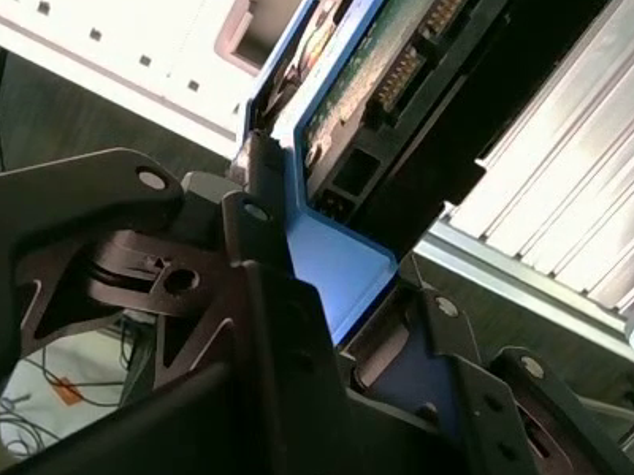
Input: I need the actual distance from pixel (10, 326) to pixel (360, 452), not the on-screen one.
A. 1.1 inches
B. 1.7 inches
C. 0.4 inches
D. 0.7 inches
Output: B.
Input: Which one is more in the foreground, pixel (620, 298) or pixel (450, 342)?
A. pixel (620, 298)
B. pixel (450, 342)
Output: B.
Input: I want to know how far pixel (210, 250) is from the camera.
A. 2.8 inches
B. 4.3 inches
Output: B.
Input: What's the distance to pixel (102, 442) from the camera position?
A. 2.6 inches
B. 5.6 inches
Output: A.
Input: How much distance separates the camera from pixel (10, 326)?
A. 1.6 inches
B. 2.7 inches
Output: B.
Input: If you stretched a string from pixel (210, 250) straight to pixel (620, 298), how long would it be?
A. 22.5 inches
B. 37.8 inches
Output: A.
Input: Work out how far pixel (450, 342) is from pixel (102, 442).
A. 1.2 inches
B. 2.8 inches
C. 4.3 inches
D. 1.8 inches
Output: B.
Input: Checking: how far is pixel (159, 187) from my camera right now?
A. 4.2 inches
B. 2.5 inches
Output: A.
